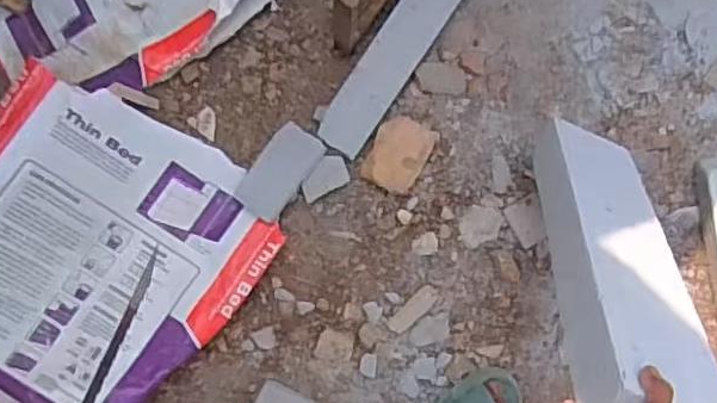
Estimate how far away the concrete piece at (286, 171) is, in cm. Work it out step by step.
Endpoints: (308, 132), (251, 213)
Real span: about 14.7 cm
Apparent span = sqrt((308 - 251)^2 + (213 - 132)^2) = 99 px
Focal length: about 700 px
Depth = focal length * real span / apparent span = 700 * 14.7 / 99 = 103.9 cm
